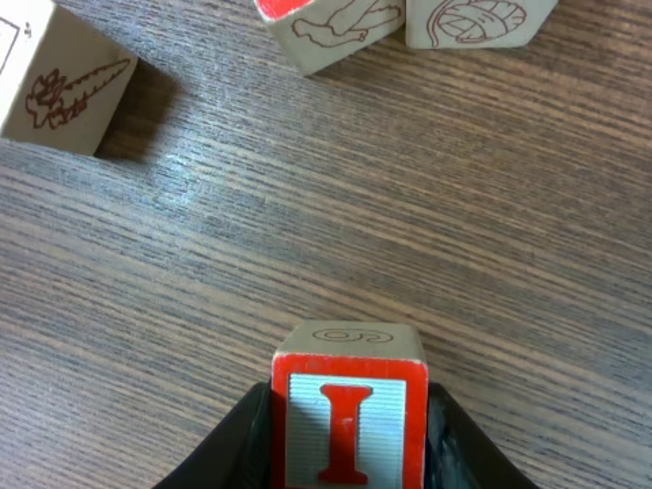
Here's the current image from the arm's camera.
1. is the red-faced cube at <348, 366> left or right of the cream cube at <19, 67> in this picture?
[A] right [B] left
A
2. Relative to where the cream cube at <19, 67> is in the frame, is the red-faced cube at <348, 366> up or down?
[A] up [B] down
B
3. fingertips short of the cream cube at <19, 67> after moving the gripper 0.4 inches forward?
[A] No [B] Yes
B
